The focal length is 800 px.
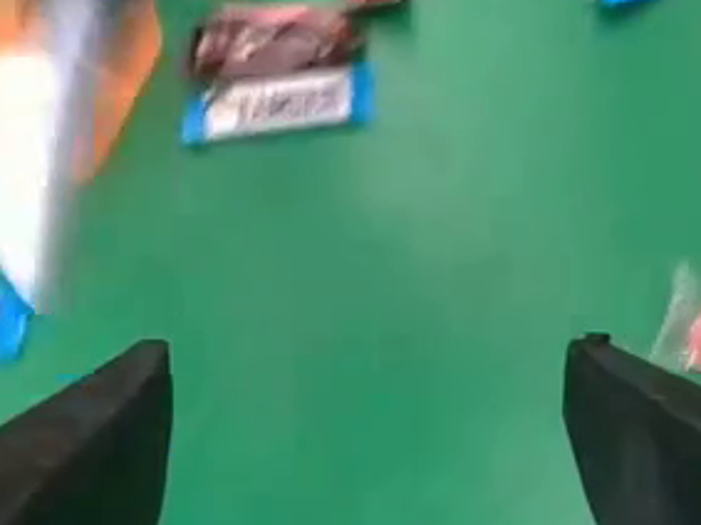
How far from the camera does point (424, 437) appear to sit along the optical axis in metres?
0.30

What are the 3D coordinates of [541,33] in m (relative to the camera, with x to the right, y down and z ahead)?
(0.091, -0.110, 0.388)

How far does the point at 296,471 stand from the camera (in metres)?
0.30

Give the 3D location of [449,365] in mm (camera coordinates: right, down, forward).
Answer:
(37, 39, 313)

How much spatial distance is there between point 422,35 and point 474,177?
9.1cm

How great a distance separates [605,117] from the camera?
0.36 m

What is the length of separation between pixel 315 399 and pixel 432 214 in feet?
0.31

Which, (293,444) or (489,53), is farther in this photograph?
(489,53)

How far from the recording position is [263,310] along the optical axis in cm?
33.7

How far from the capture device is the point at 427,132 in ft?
1.21

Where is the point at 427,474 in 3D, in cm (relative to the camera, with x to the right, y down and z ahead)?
(2.7, 7.6, 29.4)

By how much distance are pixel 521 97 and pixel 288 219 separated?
0.12 m

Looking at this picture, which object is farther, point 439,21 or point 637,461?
point 439,21

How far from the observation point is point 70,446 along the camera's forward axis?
0.07m

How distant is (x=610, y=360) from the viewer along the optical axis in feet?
0.33

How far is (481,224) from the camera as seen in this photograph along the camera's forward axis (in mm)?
341

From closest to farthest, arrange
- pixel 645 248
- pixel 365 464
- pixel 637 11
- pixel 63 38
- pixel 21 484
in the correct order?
pixel 21 484 → pixel 63 38 → pixel 365 464 → pixel 645 248 → pixel 637 11

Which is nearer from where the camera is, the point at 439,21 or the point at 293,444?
the point at 293,444

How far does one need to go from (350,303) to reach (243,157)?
9.6 cm

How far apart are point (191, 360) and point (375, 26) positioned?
19.5cm

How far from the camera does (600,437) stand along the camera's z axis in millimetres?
99

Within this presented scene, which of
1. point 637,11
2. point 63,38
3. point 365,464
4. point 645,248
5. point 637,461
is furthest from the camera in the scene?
point 637,11

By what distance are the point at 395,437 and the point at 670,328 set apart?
4.30 inches
